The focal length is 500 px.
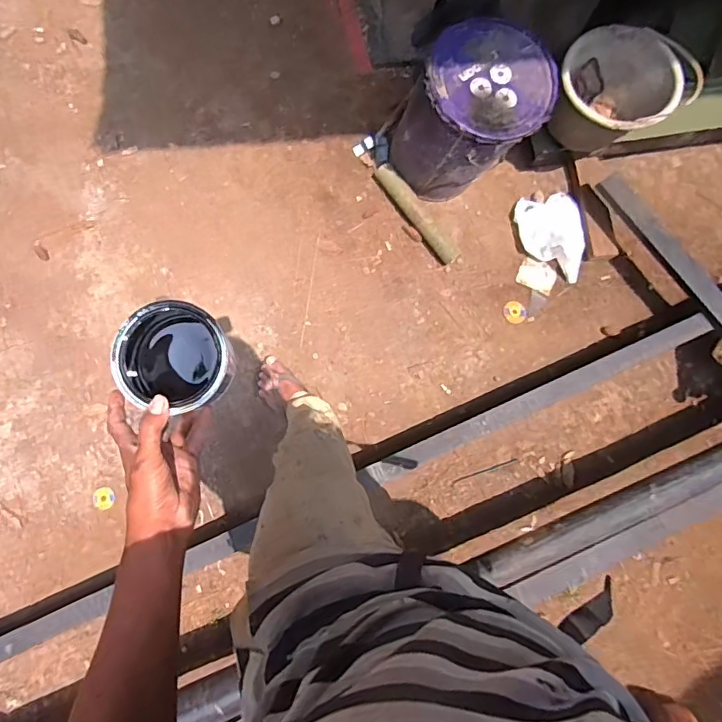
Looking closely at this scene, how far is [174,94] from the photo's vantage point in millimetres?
1415

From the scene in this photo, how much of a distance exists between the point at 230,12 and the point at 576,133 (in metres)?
1.125

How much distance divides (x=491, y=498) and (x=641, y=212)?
85.3 centimetres

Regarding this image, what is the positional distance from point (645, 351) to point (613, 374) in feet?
0.366

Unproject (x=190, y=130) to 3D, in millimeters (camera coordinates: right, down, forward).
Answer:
(-519, -700, 1401)

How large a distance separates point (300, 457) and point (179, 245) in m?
0.849

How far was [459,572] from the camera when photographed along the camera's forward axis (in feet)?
1.965

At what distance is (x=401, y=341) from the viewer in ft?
4.579

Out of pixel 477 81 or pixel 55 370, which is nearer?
pixel 477 81

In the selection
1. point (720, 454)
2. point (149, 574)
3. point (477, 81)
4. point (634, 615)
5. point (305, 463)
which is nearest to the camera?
point (149, 574)

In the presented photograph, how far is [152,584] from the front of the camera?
0.421 meters

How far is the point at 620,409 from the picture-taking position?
1.454 meters

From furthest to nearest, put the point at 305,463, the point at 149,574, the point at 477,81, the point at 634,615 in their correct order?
the point at 634,615 > the point at 477,81 > the point at 305,463 > the point at 149,574

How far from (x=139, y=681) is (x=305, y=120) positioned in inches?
56.47

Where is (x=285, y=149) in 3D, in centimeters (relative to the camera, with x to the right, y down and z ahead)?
(-23.0, -63.7, 142.3)

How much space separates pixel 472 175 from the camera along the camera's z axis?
133.0cm

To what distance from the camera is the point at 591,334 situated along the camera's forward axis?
1.469 metres

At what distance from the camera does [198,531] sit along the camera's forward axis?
1252 mm

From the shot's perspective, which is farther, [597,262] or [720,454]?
[597,262]

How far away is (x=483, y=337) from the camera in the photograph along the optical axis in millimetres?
1423

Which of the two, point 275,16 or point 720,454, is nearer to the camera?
point 720,454

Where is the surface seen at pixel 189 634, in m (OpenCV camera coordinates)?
(-0.430, 0.673, 1.238)

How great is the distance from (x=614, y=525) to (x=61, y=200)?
5.385ft
